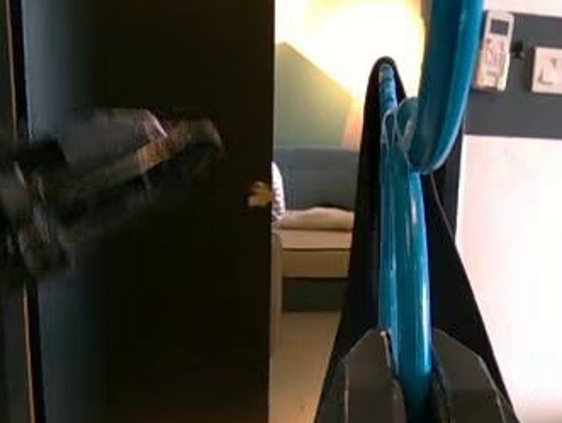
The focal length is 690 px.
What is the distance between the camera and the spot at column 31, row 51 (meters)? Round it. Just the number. 1.09
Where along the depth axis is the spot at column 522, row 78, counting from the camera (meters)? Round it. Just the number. 1.15
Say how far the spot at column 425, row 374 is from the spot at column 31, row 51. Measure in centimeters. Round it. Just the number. 111
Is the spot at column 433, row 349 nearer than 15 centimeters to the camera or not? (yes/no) Yes
